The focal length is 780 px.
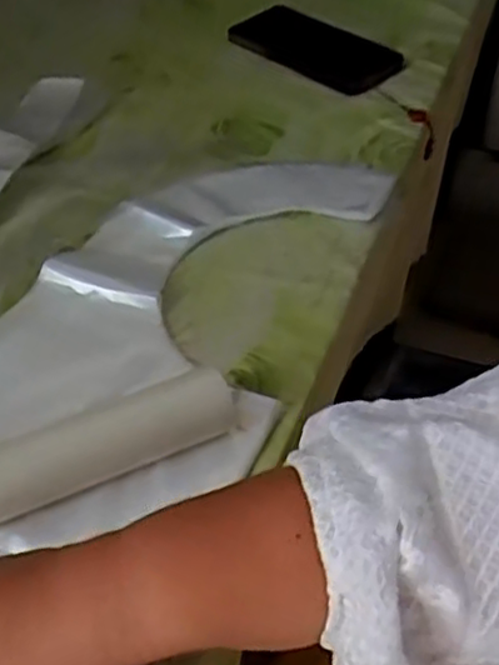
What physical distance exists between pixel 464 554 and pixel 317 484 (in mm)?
59

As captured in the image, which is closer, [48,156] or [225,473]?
[225,473]

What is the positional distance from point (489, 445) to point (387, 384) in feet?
2.456

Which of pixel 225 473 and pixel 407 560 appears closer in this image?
pixel 407 560

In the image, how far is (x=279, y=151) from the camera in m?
0.655

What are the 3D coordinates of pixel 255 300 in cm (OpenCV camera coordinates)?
(0.4, -2.1, 53.7)

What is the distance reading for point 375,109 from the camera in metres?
0.698

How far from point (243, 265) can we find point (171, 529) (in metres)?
0.287

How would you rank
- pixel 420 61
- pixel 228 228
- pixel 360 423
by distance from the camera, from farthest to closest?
pixel 420 61
pixel 228 228
pixel 360 423

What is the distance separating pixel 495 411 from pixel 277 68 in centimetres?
50.5

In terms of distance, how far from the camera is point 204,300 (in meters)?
0.537

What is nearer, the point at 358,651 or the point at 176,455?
the point at 358,651

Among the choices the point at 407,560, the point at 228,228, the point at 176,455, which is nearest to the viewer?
the point at 407,560

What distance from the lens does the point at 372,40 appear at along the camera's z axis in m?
0.766

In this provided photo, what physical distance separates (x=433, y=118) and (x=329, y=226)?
0.631ft

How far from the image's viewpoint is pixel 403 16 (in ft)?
2.662

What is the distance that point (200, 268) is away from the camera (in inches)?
21.71

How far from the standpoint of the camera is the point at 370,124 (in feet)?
2.226

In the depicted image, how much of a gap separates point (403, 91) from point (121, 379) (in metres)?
0.409

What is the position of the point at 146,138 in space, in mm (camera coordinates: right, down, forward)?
(-86, -161, 657)

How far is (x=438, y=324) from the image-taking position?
101.2 centimetres

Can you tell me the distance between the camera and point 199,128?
672 millimetres

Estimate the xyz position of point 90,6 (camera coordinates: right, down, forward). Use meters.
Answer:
(-0.162, -0.329, 0.804)
